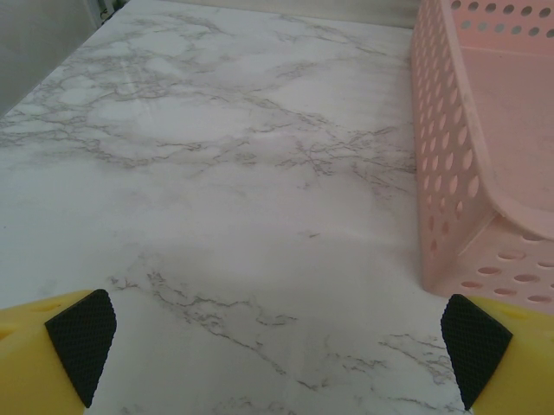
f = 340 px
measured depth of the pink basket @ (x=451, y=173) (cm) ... 14.9
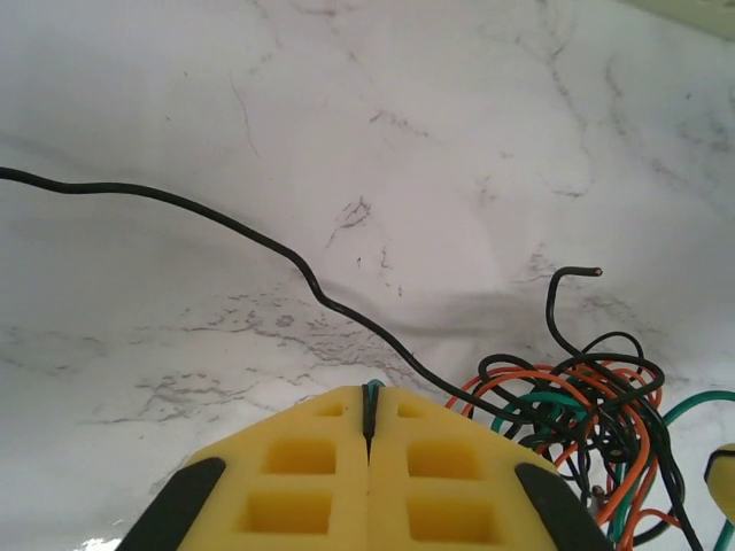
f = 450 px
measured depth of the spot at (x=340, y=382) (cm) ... 15.5
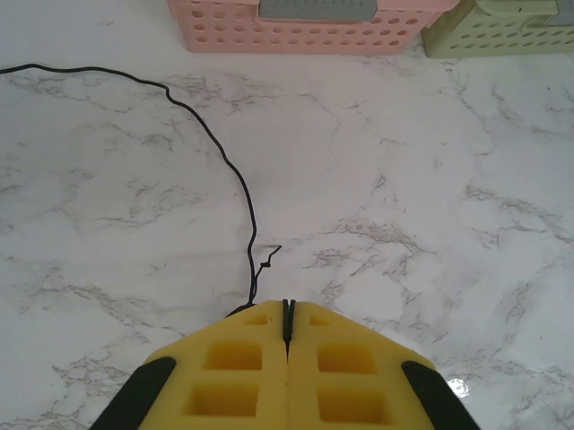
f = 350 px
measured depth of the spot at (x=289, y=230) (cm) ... 28.6
